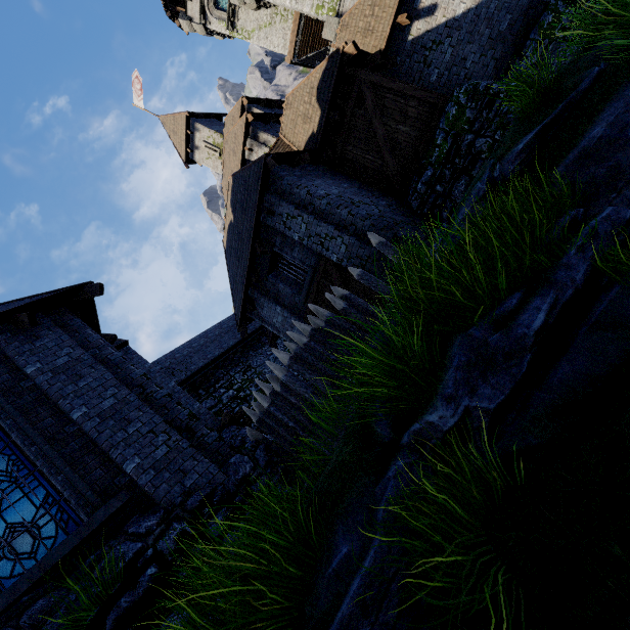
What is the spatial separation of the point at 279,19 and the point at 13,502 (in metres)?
45.7

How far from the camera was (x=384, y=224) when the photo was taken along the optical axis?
9392mm

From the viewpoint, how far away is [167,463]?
5664mm

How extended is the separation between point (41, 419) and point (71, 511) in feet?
5.76

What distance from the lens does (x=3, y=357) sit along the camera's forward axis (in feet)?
21.6

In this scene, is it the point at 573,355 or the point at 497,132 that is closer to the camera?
the point at 573,355

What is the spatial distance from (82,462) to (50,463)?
0.46 m

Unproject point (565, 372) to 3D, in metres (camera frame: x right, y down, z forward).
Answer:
(1.88, 0.44, 2.49)

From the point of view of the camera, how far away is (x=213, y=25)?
1549 inches

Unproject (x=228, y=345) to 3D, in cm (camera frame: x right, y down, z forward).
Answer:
(-653, 229, 2449)

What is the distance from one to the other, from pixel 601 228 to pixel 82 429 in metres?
7.89

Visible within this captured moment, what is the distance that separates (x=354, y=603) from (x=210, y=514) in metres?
3.84

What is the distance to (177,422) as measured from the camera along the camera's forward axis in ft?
21.3

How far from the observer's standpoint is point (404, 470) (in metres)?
2.43

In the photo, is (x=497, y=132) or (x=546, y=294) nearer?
(x=546, y=294)

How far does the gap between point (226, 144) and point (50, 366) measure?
1745cm

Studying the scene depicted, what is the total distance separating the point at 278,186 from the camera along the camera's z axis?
10424 mm

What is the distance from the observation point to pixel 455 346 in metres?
2.55

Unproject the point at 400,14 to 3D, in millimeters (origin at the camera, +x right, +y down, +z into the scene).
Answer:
(3025, -10670, 11837)

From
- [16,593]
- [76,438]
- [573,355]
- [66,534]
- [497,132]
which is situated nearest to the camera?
[573,355]

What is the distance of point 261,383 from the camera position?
6.50 m

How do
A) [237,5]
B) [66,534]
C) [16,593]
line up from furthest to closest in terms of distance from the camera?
[237,5] → [66,534] → [16,593]

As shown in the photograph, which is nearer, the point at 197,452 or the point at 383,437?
the point at 383,437
